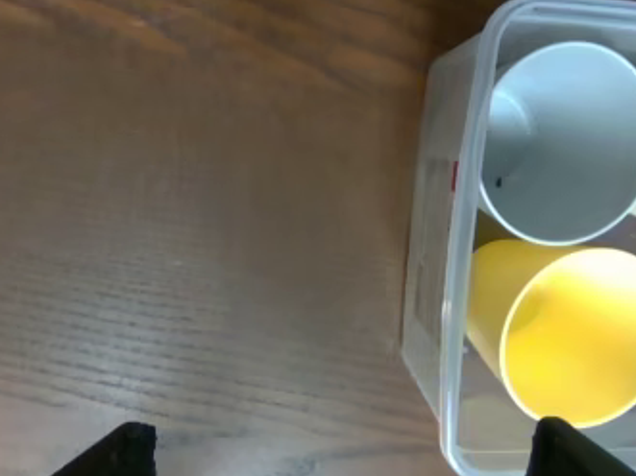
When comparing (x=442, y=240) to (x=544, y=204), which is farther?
(x=544, y=204)

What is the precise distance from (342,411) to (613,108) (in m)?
0.201

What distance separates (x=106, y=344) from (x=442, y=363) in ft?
0.556

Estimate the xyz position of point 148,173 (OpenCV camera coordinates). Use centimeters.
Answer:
(-8.1, -3.1, 29.9)

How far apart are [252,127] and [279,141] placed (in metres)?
0.015

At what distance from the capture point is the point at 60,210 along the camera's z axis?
296 mm

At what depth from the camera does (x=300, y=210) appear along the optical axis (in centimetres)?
31.4

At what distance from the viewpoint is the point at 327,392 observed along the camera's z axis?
0.333 metres

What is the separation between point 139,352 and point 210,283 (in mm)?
49

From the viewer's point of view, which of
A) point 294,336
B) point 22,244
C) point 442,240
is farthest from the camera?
point 294,336

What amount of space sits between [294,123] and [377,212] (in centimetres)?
6.1

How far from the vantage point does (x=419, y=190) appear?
0.306 m

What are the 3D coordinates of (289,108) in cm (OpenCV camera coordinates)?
(-1.4, -6.3, 30.4)

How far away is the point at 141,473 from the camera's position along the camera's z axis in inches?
3.55

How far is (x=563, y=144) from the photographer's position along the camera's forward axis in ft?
0.945

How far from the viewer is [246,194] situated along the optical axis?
0.308 meters

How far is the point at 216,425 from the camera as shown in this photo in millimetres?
327

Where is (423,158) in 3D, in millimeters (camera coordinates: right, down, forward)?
(52, -39, 304)

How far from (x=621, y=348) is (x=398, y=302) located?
11.0cm

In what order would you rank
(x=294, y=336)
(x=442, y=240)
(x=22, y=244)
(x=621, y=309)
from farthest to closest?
(x=294, y=336), (x=22, y=244), (x=621, y=309), (x=442, y=240)

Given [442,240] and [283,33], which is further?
[283,33]

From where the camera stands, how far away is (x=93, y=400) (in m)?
0.314
